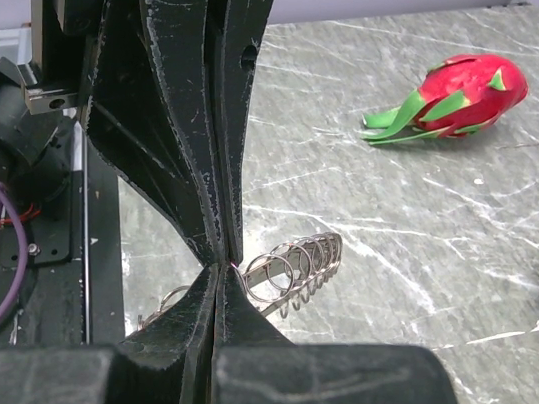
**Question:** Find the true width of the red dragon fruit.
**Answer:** 85 mm

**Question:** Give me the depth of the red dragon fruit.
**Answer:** 437 mm

